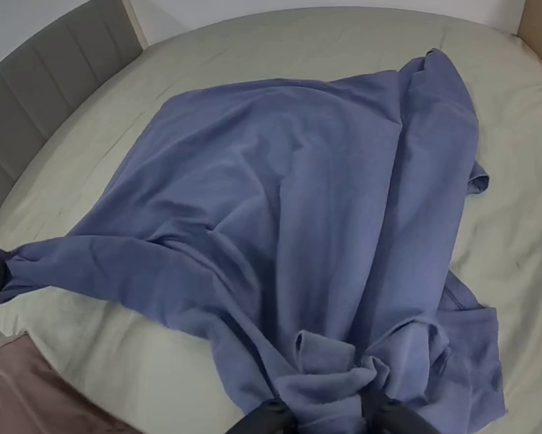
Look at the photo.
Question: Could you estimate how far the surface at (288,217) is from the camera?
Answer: 23 cm.

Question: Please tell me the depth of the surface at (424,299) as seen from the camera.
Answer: 15 cm.

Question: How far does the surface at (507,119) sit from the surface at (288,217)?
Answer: 35 cm.

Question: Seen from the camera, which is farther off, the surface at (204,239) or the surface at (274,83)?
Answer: The surface at (274,83).

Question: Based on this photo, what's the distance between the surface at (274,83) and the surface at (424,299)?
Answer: 37 cm.

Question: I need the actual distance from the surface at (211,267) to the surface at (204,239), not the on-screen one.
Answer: 4 cm.

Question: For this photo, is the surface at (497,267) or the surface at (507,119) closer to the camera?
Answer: The surface at (497,267).

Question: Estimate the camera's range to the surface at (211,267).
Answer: 22 cm.

